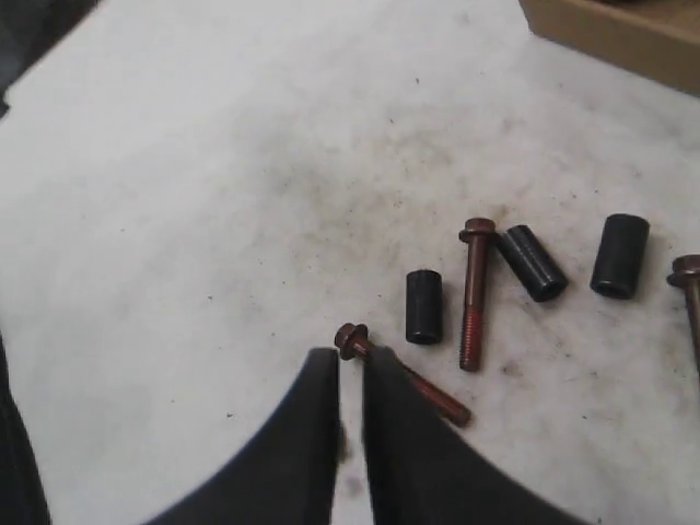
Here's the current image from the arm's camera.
[request] How wide is the sleeve, so I know how far to open the claw, in cm? Digits only.
[reply] 1.8
[request] distance camera the sleeve
Give it in cm. Digits only.
[reply] 25.8
[request] Okay, and how long is the sleeve, in cm? Digits only.
[reply] 3.7
